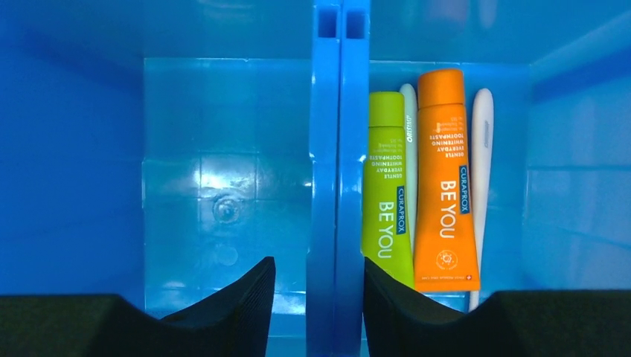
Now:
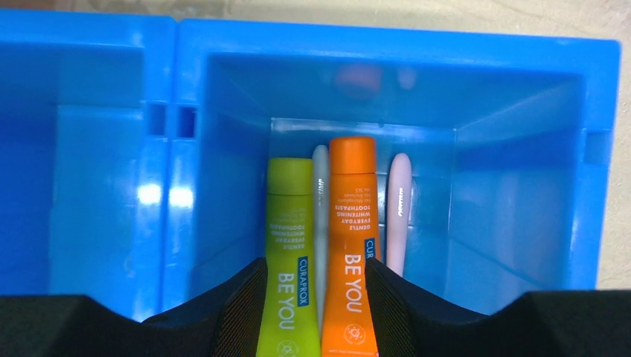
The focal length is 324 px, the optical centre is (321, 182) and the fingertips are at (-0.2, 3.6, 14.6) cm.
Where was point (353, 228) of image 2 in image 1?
[448, 156]
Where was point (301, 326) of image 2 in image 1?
[398, 254]
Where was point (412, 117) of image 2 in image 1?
[490, 56]
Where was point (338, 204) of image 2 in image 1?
[432, 134]
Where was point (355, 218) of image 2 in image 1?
[450, 146]
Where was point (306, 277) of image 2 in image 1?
[403, 205]
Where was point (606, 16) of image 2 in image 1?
out of view
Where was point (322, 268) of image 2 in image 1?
[417, 197]
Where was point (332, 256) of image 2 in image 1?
[425, 185]
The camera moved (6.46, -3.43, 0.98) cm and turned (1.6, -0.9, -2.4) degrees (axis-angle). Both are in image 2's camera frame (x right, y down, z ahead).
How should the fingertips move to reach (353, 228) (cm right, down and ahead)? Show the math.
In image 1: (448, 156)
Lens distortion: small
With the camera's turn undone = (448, 156) rotated by (-1.6, 0.9, 2.4) degrees = (454, 170)
Disparity in x = 454 − 353 = 101 px
Pixels from centre = 454 − 321 = 133 px
Depth = (focal length × move right − pixels from centre × move ahead) ÷ disparity = (324 × 6.46 − 133 × 0.98) ÷ 101 = (2093.04 − 130.34) ÷ 101 = 1962.7 ÷ 101 = 19.4 cm
Right of the camera = (x − centre x) × depth ÷ focal length = (353 − 321) × 19.4 ÷ 324 = 1.9 cm
Down from the camera = (y − centre y) × depth ÷ focal length = (228 − 182) × 19.4 ÷ 324 = 2.8 cm
Offset = (right, down, depth) − fingertips = (1.9, 2.8, 19.4) − (-0.2, 3.6, 14.6) = (2.1, -0.8, 4.8) cm
Would closing now pinch that exact spot? no
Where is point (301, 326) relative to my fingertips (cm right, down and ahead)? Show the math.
In image 1: (398, 254)
Lens distortion: small
With the camera's turn undone = (398, 254) rotated by (-1.6, 0.9, 2.4) degrees = (401, 267)
Disparity in x = 401 − 301 = 100 px
Pixels from centre = 401 − 321 = 80 px
Depth = (focal length × move right − pixels from centre × move ahead) ÷ disparity = (324 × 6.46 − 80 × 0.98) ÷ 100 = (2093.04 − 78.4) ÷ 100 = 2014.64 ÷ 100 = 20.1 cm
Right of the camera = (x − centre x) × depth ÷ focal length = (301 − 321) × 20.1 ÷ 324 = -1.2 cm
Down from the camera = (y − centre y) × depth ÷ focal length = (326 − 182) × 20.1 ÷ 324 = 8.9 cm
Offset = (right, down, depth) − fingertips = (-1.2, 8.9, 20.1) − (-0.2, 3.6, 14.6) = (-1.0, 5.3, 5.5) cm
Would closing now pinch that exact spot? no
